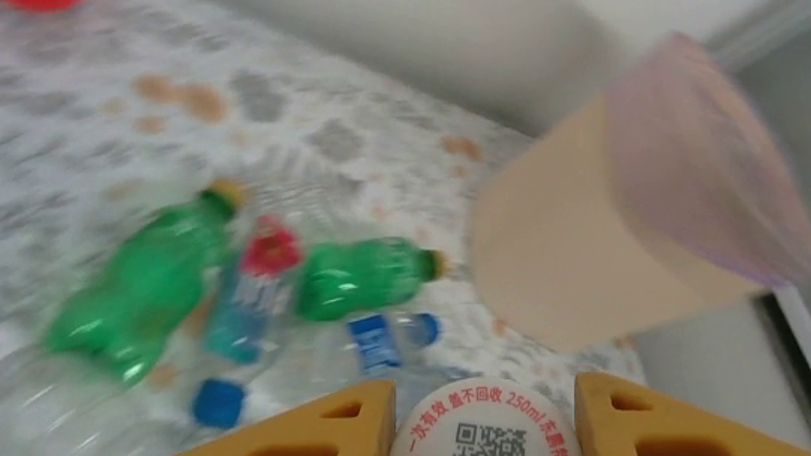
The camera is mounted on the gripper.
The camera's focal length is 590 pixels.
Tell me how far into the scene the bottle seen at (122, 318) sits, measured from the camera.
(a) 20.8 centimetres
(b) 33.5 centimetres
b
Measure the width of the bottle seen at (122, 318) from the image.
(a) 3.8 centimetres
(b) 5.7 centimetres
b
